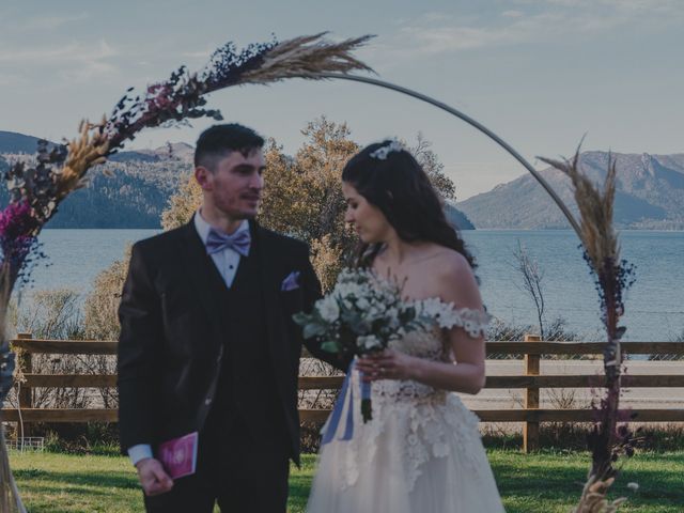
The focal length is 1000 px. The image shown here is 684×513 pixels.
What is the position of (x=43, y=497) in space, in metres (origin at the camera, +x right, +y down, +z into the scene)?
(-2.31, 1.87, 7.71)

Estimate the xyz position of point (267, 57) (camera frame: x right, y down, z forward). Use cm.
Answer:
(-32, -86, 430)

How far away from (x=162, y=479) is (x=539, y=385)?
6899 millimetres

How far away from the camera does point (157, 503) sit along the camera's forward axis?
372 cm

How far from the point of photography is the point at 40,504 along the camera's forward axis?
295 inches

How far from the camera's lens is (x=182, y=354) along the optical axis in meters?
3.74

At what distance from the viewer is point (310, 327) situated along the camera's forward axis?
11.1 feet

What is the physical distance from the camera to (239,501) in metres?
3.72

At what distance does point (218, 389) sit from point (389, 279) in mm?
770

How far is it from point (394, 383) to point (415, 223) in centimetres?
64

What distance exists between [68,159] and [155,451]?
4.15 feet

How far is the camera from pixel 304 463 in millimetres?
9234

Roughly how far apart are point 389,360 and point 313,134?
20886mm

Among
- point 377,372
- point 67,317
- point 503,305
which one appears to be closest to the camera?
point 377,372

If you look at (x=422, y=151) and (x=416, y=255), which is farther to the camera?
(x=422, y=151)

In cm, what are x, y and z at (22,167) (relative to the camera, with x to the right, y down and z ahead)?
(-132, -37, 413)

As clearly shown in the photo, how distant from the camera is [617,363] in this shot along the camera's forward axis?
4.33 metres

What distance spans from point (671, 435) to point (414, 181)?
800cm

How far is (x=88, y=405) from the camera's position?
11.2m

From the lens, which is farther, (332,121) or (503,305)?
(503,305)

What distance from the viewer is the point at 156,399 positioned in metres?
3.81

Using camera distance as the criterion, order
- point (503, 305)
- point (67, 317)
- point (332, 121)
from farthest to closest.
point (503, 305) > point (332, 121) > point (67, 317)

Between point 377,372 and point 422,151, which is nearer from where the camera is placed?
point 377,372
